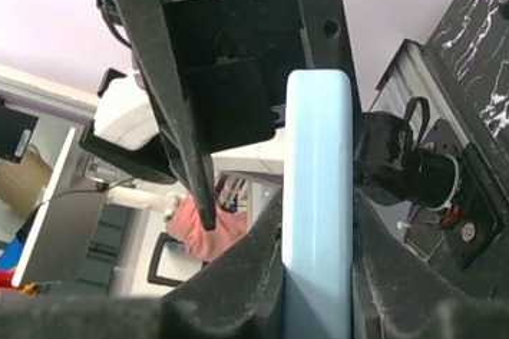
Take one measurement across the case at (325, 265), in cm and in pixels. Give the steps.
True span ≈ 1.1 cm
Edge pixels: (284, 265), (350, 265)
Span in the image = 350 - 284 = 66 px
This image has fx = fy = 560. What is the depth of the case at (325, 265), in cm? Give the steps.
Distance from the camera = focal length * true span / span in the image = 560 * 1.1 / 66 = 9.3 cm
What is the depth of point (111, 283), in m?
2.59
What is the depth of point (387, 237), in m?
0.11
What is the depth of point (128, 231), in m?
2.77
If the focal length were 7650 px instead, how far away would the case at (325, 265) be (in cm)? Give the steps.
Distance from the camera = focal length * true span / span in the image = 7650 * 1.1 / 66 = 127.5 cm
